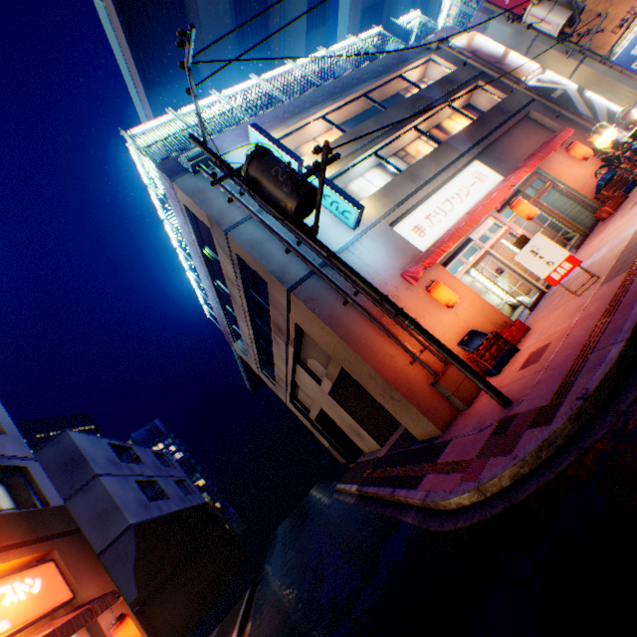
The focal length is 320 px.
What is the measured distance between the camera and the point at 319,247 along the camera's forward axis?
7.15 meters

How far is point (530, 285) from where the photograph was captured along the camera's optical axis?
10906mm

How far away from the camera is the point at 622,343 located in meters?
4.46

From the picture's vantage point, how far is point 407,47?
56.2ft

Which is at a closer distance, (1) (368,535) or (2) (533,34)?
(1) (368,535)

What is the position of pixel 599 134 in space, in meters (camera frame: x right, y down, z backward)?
(12.88, -8.41, -14.59)

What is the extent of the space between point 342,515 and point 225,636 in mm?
5568

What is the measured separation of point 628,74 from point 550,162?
161 inches

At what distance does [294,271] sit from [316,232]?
9.58ft

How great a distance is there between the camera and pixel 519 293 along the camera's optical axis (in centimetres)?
1275

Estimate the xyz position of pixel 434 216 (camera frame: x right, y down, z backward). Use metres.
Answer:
(4.33, -3.81, -11.90)

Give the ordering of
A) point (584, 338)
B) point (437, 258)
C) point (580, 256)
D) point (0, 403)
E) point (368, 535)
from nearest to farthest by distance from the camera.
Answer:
point (584, 338), point (368, 535), point (437, 258), point (580, 256), point (0, 403)

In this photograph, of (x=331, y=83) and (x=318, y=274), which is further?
(x=331, y=83)

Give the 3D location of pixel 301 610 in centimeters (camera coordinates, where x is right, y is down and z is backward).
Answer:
(-41, 688, -750)

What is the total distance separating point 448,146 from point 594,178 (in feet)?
19.9

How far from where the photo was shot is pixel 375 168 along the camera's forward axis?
46.0 ft

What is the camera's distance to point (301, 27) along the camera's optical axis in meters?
24.8

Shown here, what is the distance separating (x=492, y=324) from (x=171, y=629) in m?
24.8

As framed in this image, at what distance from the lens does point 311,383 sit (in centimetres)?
1588

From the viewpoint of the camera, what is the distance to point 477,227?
11703 millimetres

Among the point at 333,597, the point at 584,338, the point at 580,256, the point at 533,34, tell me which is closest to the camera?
the point at 584,338

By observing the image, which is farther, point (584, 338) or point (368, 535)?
point (368, 535)

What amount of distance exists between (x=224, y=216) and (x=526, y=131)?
1473 cm
